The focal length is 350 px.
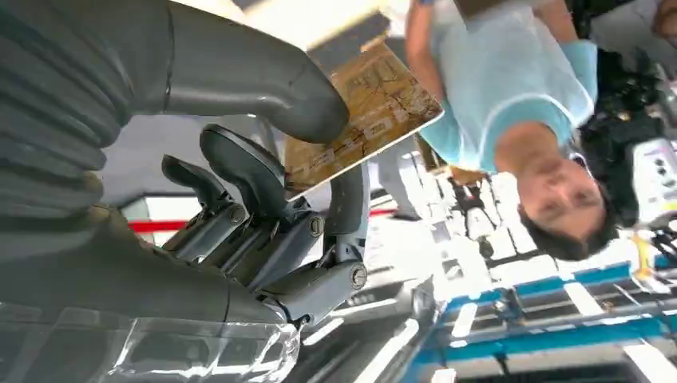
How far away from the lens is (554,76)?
0.755 metres

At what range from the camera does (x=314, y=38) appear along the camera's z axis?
1.937 ft

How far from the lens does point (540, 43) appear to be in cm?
76.9

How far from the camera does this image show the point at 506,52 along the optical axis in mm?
772

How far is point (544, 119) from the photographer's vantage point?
0.746 m
